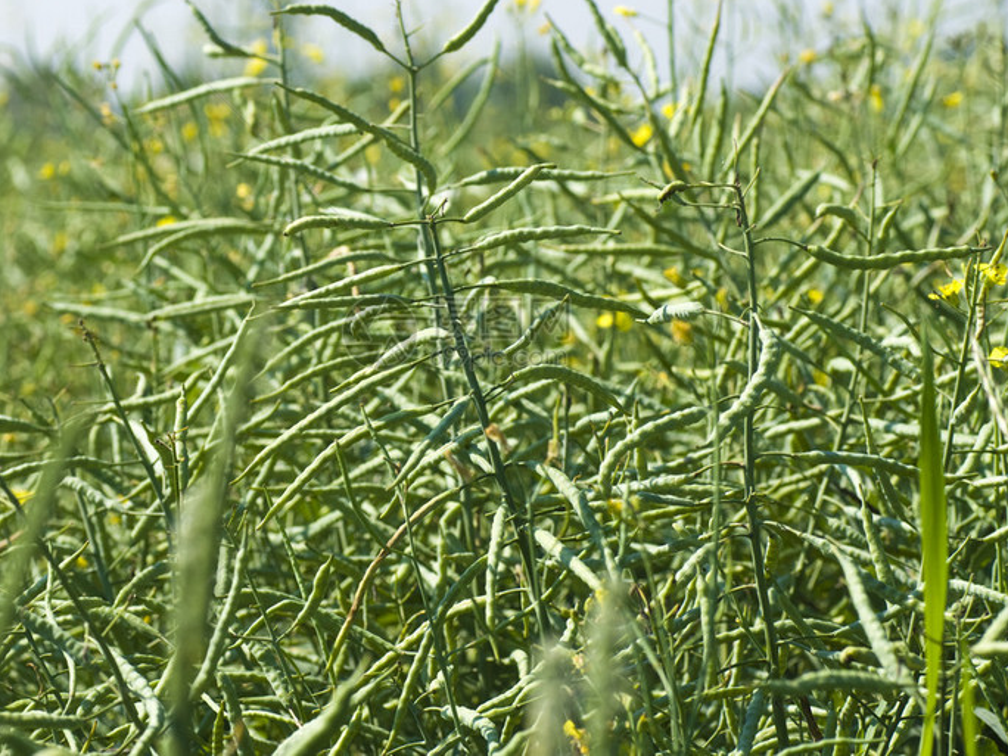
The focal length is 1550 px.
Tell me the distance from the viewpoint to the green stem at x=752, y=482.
658mm.
